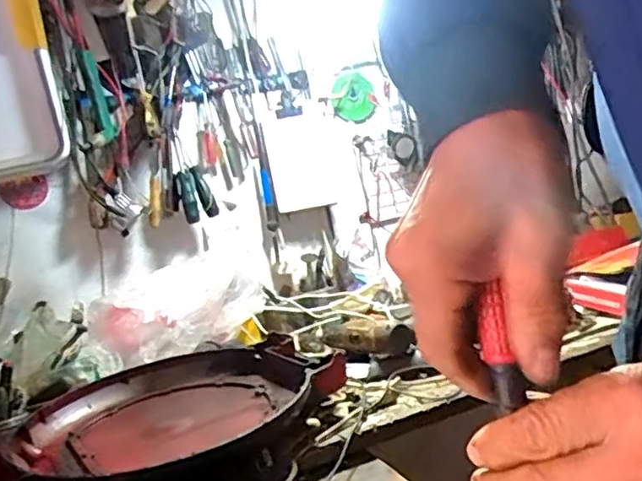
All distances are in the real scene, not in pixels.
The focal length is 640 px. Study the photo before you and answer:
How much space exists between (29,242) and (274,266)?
1.486 feet

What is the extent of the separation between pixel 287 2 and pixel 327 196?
1.350 ft

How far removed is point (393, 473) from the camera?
2.321 feet

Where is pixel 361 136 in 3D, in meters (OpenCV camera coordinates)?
(0.084, -0.217, 1.342)

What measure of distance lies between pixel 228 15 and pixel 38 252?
57.0 cm

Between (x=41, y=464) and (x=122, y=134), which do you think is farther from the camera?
(x=122, y=134)

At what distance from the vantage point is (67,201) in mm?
1170

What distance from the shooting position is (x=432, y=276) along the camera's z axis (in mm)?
270

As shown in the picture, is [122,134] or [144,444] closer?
[144,444]

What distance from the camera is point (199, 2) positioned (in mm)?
1209

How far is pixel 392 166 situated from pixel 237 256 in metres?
0.382

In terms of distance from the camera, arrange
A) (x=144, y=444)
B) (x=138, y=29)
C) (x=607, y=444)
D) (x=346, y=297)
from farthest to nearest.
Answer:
(x=346, y=297), (x=138, y=29), (x=144, y=444), (x=607, y=444)

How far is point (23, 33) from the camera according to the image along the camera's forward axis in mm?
980

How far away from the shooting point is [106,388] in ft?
2.872

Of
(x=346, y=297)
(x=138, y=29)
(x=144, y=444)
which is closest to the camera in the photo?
(x=144, y=444)

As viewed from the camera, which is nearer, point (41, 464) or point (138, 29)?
point (41, 464)

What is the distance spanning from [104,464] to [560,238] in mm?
600

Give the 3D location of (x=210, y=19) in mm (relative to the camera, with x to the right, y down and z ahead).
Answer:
(-209, -419, 1220)

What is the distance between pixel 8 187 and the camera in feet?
3.522

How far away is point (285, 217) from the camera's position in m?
1.266

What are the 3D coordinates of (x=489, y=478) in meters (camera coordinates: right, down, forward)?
(0.076, 0.108, 0.292)

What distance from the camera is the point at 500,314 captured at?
28.4 cm

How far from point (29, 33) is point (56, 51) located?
51 millimetres
